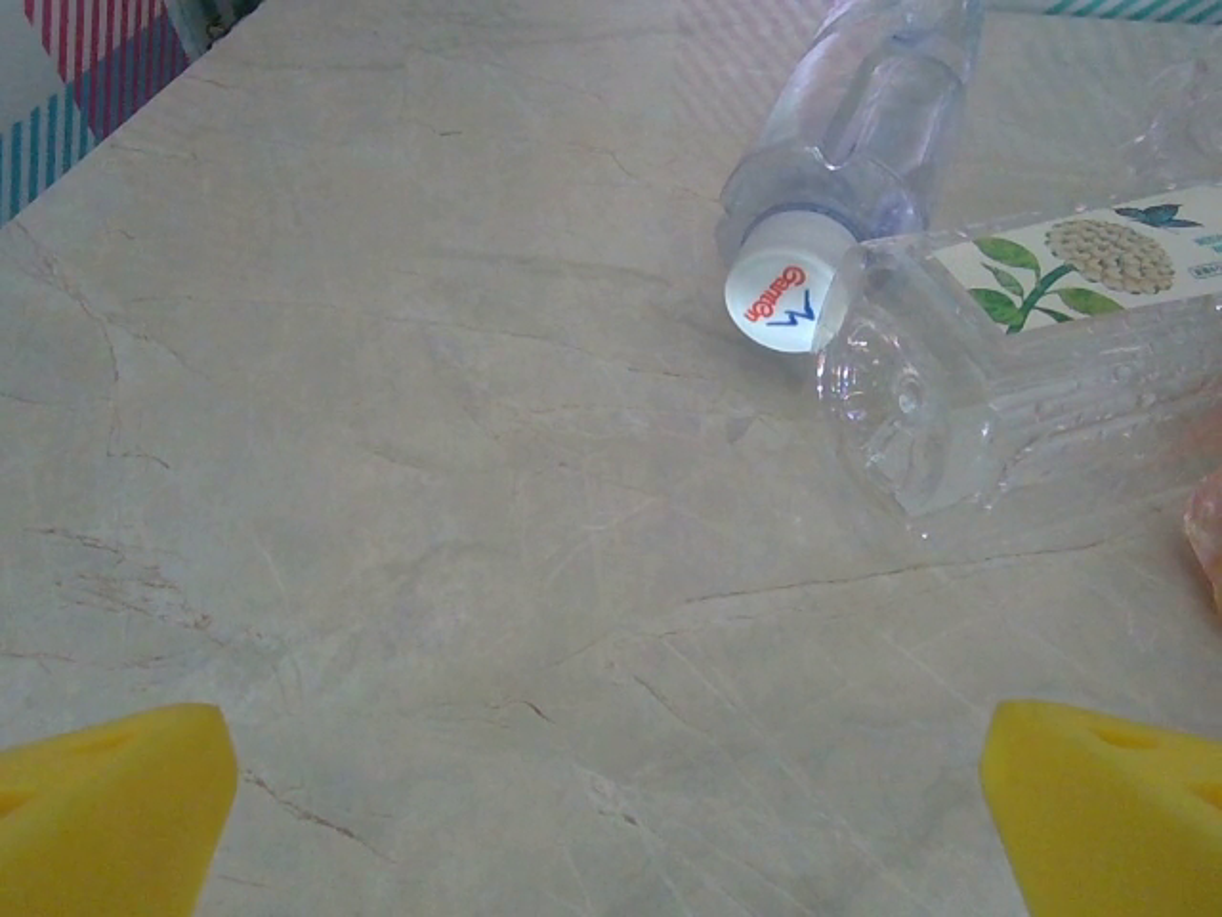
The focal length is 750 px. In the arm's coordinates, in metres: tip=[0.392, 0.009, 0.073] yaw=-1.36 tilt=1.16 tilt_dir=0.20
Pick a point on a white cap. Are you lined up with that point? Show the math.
White cap: at (789, 285)
Where the gripper would land, going straight down: (600, 854)
Offset right in the image: about 0.046 m
Offset up in the image: about 0.115 m
Image right, in the arm's axes = (cos(yaw), sin(yaw)) = (cos(-1.36), sin(-1.36)) = (0.209, -0.978)
Image up, in the arm's axes = (-sin(yaw), cos(yaw)) = (0.978, 0.209)
Move = offset right * image right + offset up * image up = 0.046 * (0.209, -0.978) + 0.115 * (0.978, 0.209) = (0.122, -0.021) m
Target = tip + move = (0.392, 0.009) + (0.122, -0.021) = (0.514, -0.012) m
Distance to move = sqrt(0.122^2 + (-0.021)^2) = 0.124 m
Lined up (within 0.02 m)? 0.124 >= 0.02, so no
